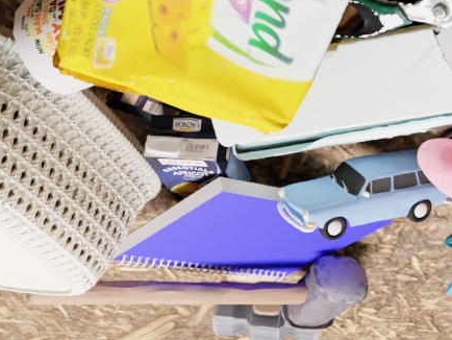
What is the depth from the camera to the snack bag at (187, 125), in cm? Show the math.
Edges: (107, 101), (272, 154)
Physical size parallel to the image plane: about 14.4 cm
Size in pixels = sqrt((272 - 107)^2 + (154 - 101)^2) = 173 px
Focal length: about 960 px
Depth = focal length * physical size / size in pixels = 960 * 14.4 / 173 = 79.9 cm
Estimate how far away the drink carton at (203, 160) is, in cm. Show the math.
Edges: (147, 161), (244, 161)
Physical size parallel to the image plane: about 8.3 cm
Size in pixels = 244 - 147 = 97 px
Depth = focal length * physical size / size in pixels = 960 * 8.3 / 97 = 82.1 cm
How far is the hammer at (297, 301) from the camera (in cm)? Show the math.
Edges: (36, 303), (362, 266)
Physical size parallel to the image plane: about 31.9 cm
Size in pixels = sqrt((362 - 36)^2 + (303 - 266)^2) = 328 px
Depth = focal length * physical size / size in pixels = 960 * 31.9 / 328 = 93.4 cm
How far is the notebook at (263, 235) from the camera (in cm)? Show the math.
Edges: (115, 261), (389, 221)
Physical size parallel to the image plane: about 26.0 cm
Size in pixels = sqrt((389 - 115)^2 + (261 - 221)^2) = 277 px
Depth = focal length * physical size / size in pixels = 960 * 26.0 / 277 = 90.1 cm
